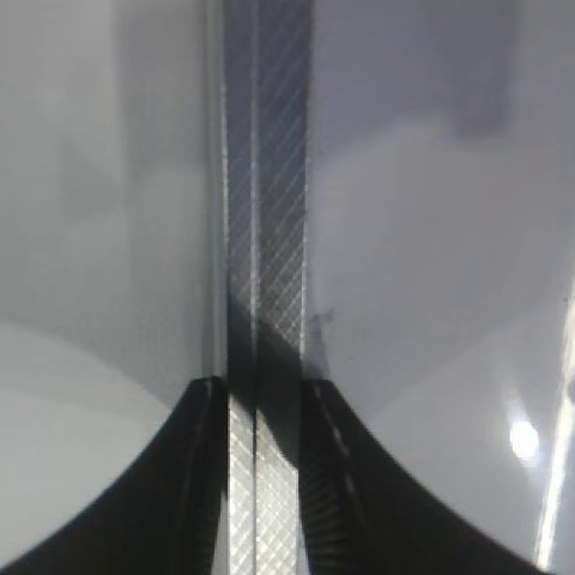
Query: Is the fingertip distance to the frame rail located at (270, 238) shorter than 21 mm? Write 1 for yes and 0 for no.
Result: 0
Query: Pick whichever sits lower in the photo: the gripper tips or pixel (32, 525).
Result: pixel (32, 525)
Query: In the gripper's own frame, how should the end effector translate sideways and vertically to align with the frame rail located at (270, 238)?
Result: right by 2 mm, then up by 36 mm
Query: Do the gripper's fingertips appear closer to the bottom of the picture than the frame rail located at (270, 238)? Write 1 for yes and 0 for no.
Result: 1
